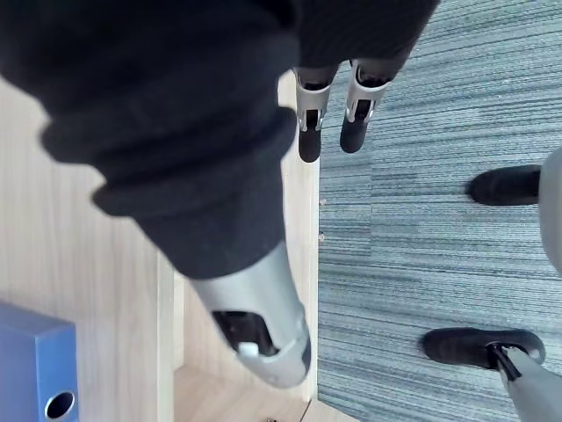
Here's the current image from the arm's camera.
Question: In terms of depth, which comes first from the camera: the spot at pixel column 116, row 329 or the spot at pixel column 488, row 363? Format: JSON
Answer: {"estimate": "spot at pixel column 116, row 329"}

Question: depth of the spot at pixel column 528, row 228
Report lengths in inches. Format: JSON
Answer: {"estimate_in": 18.4}

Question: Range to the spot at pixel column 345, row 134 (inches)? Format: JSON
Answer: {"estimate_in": 7.6}

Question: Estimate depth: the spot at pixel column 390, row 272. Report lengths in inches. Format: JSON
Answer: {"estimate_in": 22.3}

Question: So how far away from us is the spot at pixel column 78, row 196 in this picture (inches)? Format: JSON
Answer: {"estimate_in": 9.5}

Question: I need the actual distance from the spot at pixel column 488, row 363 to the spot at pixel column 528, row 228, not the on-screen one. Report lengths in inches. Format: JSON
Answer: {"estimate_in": 10.1}

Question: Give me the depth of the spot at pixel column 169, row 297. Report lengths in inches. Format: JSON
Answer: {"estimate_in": 9.0}

